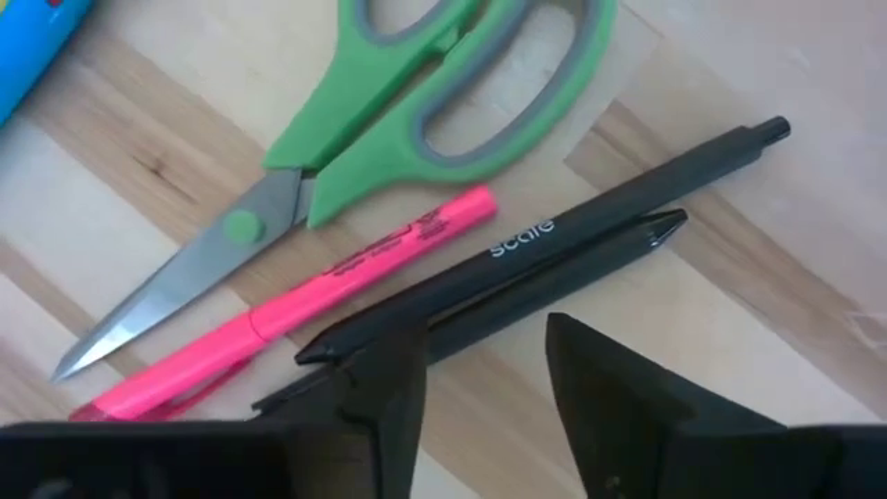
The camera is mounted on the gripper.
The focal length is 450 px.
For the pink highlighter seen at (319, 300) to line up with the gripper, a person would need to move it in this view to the right.
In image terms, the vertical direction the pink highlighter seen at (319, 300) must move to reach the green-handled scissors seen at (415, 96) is up.
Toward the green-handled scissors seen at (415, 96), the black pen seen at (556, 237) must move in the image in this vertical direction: up.
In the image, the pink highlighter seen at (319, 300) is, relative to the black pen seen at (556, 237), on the left.
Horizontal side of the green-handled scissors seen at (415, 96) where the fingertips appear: right
